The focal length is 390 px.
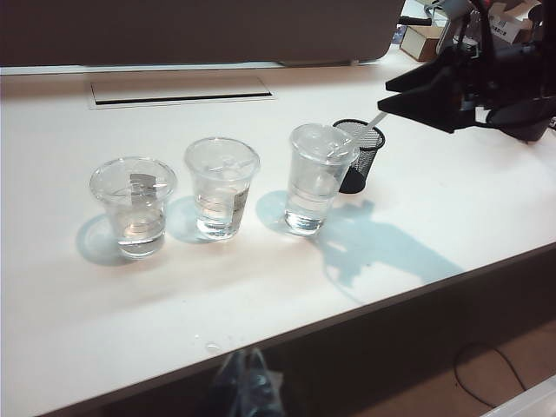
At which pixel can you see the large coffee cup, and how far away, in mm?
[317,178], 527 mm

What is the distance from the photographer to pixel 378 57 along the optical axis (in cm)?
116.3

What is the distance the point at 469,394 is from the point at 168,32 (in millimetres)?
1331

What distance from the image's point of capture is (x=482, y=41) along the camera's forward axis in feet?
1.318

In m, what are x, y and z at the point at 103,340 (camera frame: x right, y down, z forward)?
(-0.198, 0.143, 0.433)

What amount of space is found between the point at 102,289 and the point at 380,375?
39.82 inches

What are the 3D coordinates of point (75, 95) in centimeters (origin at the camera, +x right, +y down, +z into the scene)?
(-41.6, -22.7, 78.5)

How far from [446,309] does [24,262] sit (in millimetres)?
1385

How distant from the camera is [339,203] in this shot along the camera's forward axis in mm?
676

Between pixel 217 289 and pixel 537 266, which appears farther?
pixel 537 266

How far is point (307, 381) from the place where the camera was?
118.7cm

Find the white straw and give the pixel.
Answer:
[375,122]

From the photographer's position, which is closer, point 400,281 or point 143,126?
point 400,281

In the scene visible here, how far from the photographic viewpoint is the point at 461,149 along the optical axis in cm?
89.1

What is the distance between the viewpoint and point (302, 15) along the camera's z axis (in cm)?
96.2

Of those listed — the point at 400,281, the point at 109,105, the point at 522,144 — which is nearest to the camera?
the point at 400,281

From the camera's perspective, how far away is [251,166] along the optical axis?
51.1 cm

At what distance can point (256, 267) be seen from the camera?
54.3 centimetres

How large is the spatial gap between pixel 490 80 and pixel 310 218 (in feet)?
0.947
